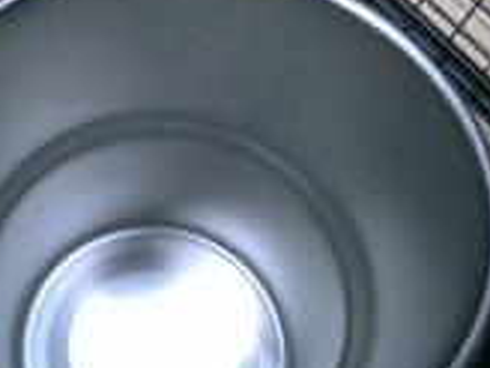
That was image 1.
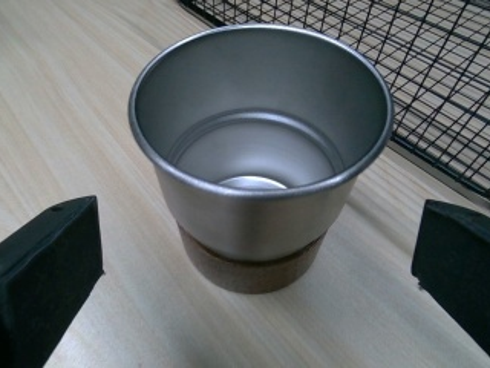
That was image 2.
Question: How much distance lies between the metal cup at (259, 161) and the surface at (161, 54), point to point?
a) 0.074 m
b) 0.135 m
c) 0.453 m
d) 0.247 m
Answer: a

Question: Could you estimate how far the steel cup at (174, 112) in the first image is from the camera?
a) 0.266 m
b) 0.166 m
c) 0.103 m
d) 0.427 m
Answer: c

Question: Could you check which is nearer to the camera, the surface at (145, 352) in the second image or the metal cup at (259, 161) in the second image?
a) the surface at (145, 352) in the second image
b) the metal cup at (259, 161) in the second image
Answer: a

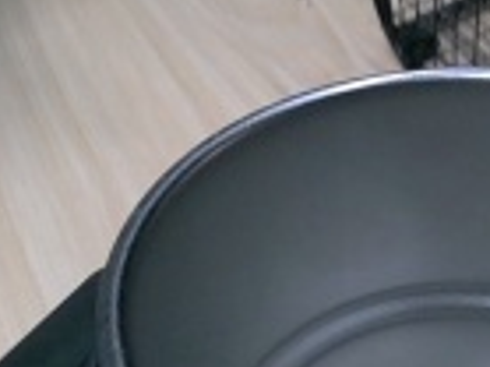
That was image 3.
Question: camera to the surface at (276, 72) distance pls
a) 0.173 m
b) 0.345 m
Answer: b

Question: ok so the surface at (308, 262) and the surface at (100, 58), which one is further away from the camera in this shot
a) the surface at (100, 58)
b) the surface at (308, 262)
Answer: a

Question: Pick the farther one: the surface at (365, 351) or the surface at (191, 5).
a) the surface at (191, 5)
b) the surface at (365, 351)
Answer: a

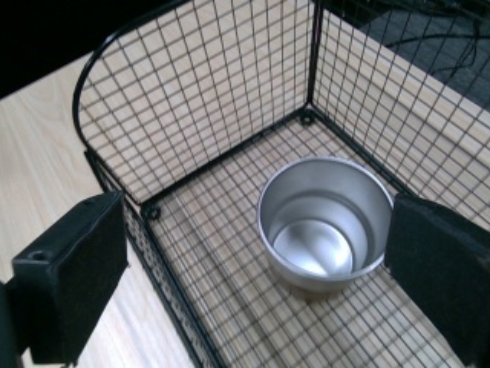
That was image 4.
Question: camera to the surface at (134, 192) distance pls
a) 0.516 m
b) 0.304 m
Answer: b

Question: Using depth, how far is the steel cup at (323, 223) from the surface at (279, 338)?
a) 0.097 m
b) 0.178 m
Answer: a

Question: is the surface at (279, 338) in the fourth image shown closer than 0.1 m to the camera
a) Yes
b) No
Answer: b

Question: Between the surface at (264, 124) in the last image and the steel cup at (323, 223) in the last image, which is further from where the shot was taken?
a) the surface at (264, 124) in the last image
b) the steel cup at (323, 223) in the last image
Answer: a

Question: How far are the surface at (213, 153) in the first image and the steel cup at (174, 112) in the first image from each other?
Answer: 0.010 m

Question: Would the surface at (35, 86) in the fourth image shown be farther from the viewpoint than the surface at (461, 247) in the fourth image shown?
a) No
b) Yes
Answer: b

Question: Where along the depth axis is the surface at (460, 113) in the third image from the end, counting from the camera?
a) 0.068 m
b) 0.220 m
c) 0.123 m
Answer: b

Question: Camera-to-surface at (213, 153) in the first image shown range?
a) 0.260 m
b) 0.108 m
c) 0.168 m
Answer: b

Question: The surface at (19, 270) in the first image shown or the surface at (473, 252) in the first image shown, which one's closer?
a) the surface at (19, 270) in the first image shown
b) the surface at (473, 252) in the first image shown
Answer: b

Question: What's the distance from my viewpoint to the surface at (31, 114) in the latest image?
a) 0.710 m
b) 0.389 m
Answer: b

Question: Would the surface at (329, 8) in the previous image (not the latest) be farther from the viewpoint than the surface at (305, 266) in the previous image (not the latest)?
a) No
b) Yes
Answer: b

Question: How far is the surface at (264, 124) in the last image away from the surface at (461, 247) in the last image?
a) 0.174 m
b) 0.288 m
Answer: b

